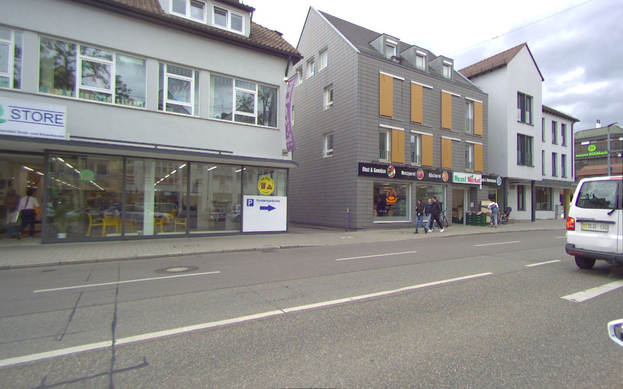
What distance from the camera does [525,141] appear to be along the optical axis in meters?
25.9

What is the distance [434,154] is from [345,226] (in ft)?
25.5

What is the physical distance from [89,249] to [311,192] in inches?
512

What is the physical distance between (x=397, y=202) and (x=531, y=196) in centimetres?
1502

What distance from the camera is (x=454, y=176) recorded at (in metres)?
20.5

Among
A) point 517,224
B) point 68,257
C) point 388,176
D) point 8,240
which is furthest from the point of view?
point 517,224

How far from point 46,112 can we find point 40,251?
396 centimetres

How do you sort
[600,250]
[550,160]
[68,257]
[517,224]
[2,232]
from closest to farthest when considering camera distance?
1. [600,250]
2. [68,257]
3. [2,232]
4. [517,224]
5. [550,160]

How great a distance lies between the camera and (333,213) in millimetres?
18242

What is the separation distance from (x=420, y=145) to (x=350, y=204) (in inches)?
236

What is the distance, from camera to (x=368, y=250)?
31.2 ft

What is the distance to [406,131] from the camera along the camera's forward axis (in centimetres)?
1849

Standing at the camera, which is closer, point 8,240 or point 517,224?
point 8,240

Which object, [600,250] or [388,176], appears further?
[388,176]

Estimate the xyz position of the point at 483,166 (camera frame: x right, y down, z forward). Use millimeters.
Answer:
(11866, -2038, 22356)

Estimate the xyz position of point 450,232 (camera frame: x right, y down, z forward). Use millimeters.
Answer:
(6554, 1649, 15360)

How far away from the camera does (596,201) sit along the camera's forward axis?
661cm

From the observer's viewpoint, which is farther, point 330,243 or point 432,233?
point 432,233

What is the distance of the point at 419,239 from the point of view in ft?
40.9

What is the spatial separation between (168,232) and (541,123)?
1412 inches

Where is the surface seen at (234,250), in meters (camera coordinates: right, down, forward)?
(-2.37, 1.53, 9.51)

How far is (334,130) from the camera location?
18.2m

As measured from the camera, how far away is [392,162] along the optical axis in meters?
18.0
